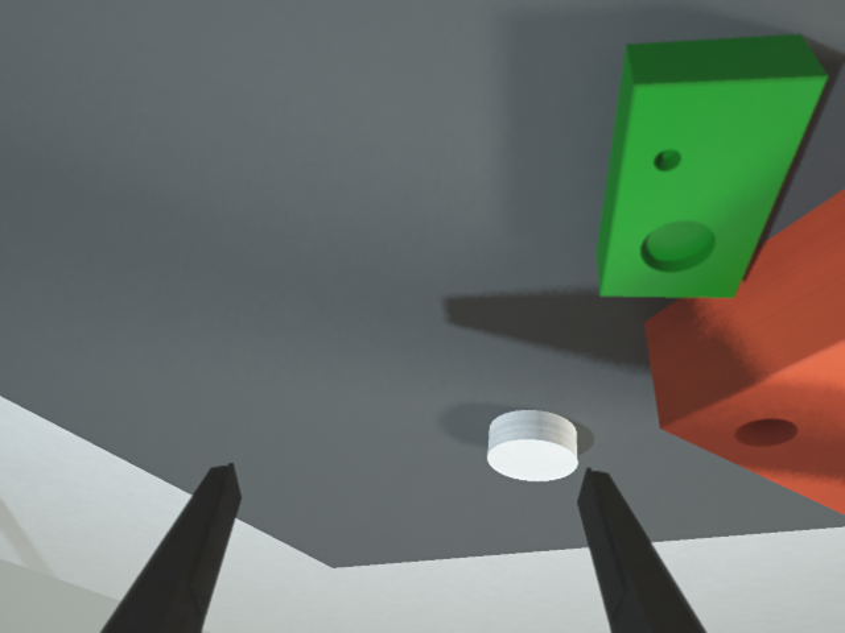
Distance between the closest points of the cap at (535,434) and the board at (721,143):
90mm
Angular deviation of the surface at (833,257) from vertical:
0 deg
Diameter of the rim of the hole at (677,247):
17mm
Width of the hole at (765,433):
15mm
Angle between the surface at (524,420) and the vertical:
0 deg
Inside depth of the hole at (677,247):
4mm
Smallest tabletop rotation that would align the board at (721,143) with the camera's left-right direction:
83 deg
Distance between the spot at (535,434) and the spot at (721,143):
141mm
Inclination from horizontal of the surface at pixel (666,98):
0 deg
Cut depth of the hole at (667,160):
5mm
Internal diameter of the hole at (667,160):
6mm
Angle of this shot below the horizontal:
40 deg
